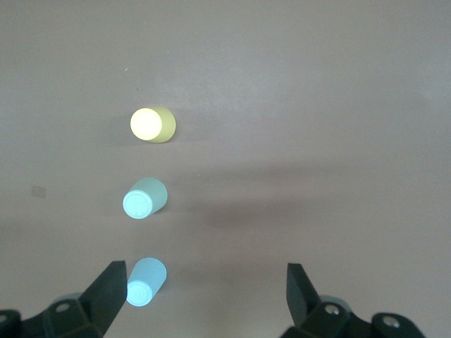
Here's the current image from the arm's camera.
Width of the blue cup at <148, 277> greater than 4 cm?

Yes.

